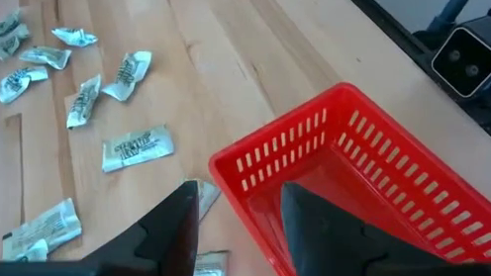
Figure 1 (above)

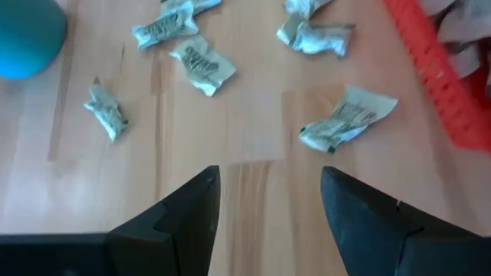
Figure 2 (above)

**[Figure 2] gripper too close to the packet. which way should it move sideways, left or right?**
left

